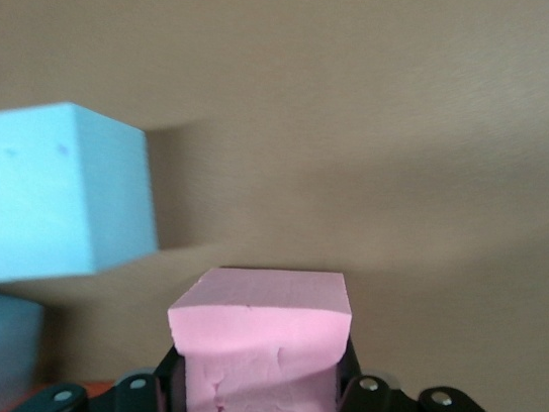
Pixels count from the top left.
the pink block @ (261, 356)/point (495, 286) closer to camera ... the pink block @ (261, 356)
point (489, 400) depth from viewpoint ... 0.186 m
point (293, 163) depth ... 0.189 m
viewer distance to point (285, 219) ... 0.191 m
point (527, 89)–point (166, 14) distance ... 0.175 m
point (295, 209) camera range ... 0.190 m
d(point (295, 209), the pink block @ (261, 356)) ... 0.079 m
